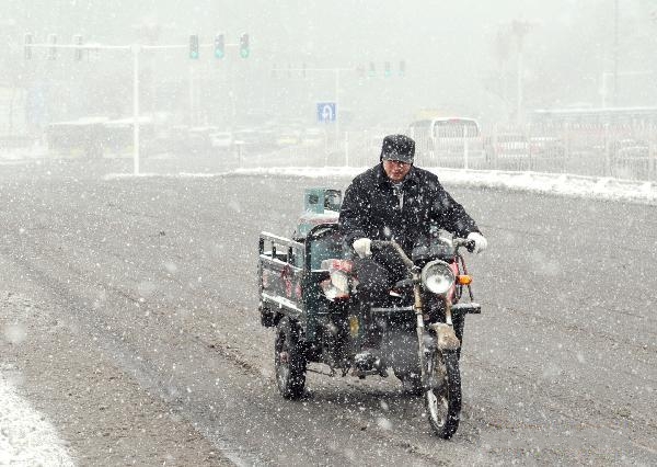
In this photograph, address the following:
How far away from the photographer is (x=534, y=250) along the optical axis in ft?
60.1

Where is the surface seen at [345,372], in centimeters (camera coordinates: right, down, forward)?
(11, 90, 810)

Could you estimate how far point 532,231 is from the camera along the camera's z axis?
69.2ft

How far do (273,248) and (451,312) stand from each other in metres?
1.98

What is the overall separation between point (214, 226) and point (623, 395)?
1454 centimetres

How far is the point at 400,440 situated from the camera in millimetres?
7309

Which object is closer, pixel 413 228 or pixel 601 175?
pixel 413 228

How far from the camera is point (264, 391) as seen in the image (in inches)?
351

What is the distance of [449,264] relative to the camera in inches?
298

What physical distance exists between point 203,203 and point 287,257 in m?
19.7

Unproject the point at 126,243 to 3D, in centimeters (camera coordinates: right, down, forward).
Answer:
(-317, 16, 1966)

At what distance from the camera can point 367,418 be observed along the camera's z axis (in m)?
7.95

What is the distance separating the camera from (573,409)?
8.16 m

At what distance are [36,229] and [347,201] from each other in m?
15.3

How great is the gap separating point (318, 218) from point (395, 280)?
1.49 metres

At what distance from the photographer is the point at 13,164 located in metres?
66.3

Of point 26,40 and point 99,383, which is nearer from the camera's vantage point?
point 99,383

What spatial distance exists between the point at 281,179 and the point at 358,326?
33.9 meters

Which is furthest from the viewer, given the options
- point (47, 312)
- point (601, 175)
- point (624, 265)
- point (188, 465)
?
point (601, 175)

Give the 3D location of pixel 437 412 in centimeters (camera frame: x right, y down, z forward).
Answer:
(64, 105, 736)

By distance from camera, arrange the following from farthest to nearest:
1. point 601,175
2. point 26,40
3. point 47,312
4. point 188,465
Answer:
point 26,40, point 601,175, point 47,312, point 188,465

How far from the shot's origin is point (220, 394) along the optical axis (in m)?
8.82
